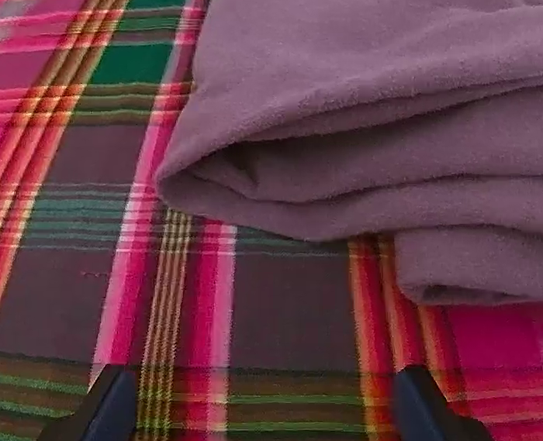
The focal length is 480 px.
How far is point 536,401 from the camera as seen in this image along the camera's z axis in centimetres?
11.9

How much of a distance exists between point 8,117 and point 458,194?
0.190 metres

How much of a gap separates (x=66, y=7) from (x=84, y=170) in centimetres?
16.4

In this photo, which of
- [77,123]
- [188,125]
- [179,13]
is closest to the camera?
[188,125]

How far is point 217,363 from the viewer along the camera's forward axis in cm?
12.6

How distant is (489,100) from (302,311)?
0.083 meters

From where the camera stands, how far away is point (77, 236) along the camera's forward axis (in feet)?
0.498

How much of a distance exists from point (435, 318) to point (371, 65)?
79 mm

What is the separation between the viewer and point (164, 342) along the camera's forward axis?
12.9cm

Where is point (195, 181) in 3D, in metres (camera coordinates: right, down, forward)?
(-0.026, -0.013, 0.159)

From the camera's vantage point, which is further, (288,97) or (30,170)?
(30,170)

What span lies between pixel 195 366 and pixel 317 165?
0.069m

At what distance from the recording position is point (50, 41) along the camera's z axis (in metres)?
0.237

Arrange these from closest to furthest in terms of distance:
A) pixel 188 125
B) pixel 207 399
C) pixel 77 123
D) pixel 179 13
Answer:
1. pixel 207 399
2. pixel 188 125
3. pixel 77 123
4. pixel 179 13

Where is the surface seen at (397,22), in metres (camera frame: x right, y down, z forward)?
(0.043, -0.069, 0.151)

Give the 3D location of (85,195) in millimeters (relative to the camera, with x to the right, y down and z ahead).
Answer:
(-67, -9, 163)

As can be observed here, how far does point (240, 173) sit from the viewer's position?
0.153 m

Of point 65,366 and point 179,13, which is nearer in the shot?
point 65,366

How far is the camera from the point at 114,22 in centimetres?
25.1

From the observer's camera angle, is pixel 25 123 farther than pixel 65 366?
Yes

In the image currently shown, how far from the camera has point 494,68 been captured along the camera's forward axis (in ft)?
0.389

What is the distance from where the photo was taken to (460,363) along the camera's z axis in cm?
12.8

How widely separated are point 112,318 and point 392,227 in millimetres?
87
